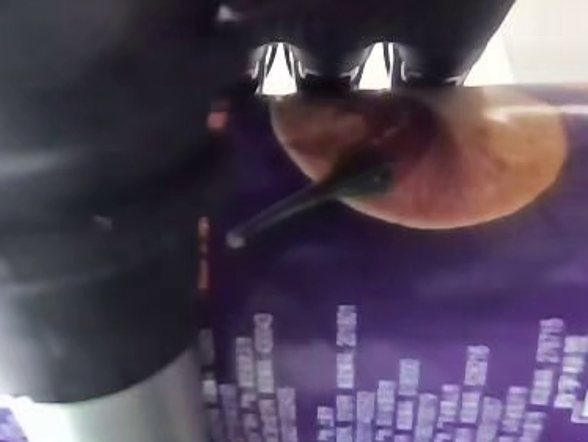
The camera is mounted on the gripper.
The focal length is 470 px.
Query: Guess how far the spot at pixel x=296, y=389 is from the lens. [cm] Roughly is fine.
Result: 8 cm or so.
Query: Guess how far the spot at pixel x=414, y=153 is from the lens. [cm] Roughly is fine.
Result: 8 cm or so.
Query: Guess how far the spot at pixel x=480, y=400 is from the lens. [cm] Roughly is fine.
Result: 8 cm or so.
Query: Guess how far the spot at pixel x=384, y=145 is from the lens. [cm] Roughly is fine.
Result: 8 cm or so.
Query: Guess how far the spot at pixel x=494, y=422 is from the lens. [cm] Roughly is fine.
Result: 8 cm or so.
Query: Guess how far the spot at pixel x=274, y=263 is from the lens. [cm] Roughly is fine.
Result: 8 cm or so.
